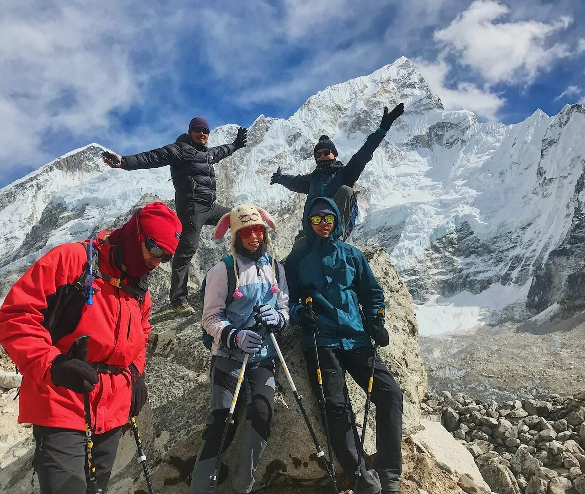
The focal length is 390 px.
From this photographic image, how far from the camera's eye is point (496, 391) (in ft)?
81.5

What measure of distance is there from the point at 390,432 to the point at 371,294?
1387mm

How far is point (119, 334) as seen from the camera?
9.36ft

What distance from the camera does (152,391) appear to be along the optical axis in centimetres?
456

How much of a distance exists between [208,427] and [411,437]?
2.73 meters

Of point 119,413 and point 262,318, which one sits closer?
point 119,413

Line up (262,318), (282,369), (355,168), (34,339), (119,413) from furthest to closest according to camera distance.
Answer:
1. (355,168)
2. (282,369)
3. (262,318)
4. (119,413)
5. (34,339)

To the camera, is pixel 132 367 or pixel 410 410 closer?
pixel 132 367

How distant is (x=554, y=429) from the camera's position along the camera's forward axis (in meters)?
8.10

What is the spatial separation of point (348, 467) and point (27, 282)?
2786 millimetres

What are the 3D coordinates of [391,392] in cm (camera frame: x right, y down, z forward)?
(92, 135, 362)

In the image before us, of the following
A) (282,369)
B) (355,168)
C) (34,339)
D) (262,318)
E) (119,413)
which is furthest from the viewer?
(355,168)

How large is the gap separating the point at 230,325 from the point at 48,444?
1.50 metres

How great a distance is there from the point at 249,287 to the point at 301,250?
98 centimetres

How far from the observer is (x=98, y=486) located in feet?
9.12

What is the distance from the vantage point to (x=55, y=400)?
99.0 inches

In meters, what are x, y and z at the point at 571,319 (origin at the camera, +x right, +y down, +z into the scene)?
(47.98, 12.49, 67.00)

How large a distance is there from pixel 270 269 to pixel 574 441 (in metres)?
7.31

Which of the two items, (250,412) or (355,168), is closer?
(250,412)

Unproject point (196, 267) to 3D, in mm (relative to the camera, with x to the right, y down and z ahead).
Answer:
(-16867, 3591, 68625)

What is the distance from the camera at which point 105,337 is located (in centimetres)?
275

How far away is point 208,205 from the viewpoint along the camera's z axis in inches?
240

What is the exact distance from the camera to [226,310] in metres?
3.67
